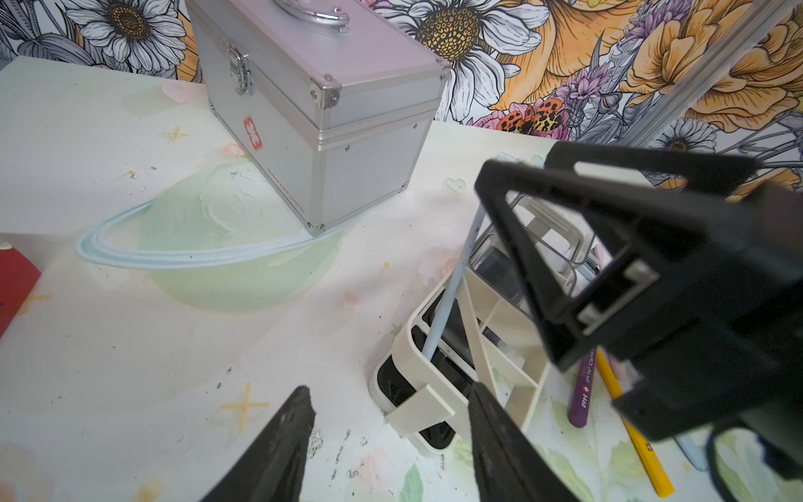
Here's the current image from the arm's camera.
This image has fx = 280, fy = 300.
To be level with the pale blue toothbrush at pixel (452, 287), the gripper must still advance 4 in.
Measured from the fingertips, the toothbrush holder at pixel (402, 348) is 3 in away.
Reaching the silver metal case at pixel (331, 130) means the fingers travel 2 in to the left, 2 in up and 7 in forward.
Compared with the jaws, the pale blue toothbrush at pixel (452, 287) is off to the right.
